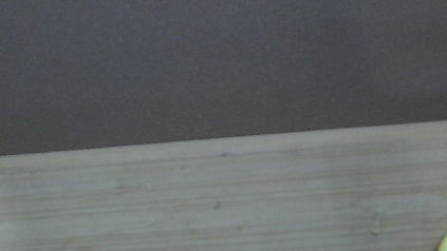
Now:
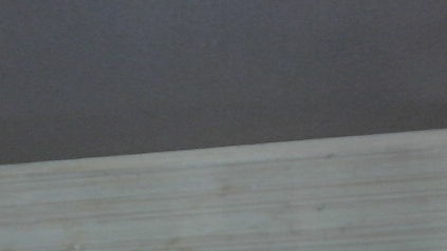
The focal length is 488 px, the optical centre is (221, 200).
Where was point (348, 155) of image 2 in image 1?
[242, 154]
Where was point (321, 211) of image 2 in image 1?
[217, 210]
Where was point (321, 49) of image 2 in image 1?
[222, 48]
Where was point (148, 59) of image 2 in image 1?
[48, 57]
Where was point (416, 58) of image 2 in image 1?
[316, 58]
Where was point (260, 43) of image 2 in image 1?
[161, 42]
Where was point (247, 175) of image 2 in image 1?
[142, 174]
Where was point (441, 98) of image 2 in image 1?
[341, 98]
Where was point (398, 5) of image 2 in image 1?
[297, 6]
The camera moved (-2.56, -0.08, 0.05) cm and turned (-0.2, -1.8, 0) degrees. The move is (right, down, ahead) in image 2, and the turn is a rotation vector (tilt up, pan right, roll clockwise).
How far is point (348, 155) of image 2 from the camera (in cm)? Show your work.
Match in image 1: (242, 154)
Lens distortion: small
With the camera's turn undone = (242, 154) rotated by (0.2, 1.8, 0) degrees = (257, 152)
Parallax in x = 257 - 348 = -91 px
Pixels from centre = 257 - 221 = 36 px
Depth = (focal length * move right - pixels from centre * move ahead) / parallax = (488 * (-2.56) - 36 * 0.05) / (-91) = (-1249.28 - 1.8) / (-91) = -1251.08 / (-91) = 13.7 cm
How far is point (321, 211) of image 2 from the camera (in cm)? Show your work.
Match in image 1: (217, 210)
Lens distortion: small
With the camera's turn undone = (217, 210) rotated by (0.2, 1.8, 0) degrees = (232, 208)
Parallax in x = 232 - 321 = -89 px
Pixels from centre = 232 - 221 = 11 px
Depth = (focal length * move right - pixels from centre * move ahead) / parallax = (488 * (-2.56) - 11 * 0.05) / (-89) = (-1249.28 - 0.55) / (-89) = -1249.83 / (-89) = 14.0 cm
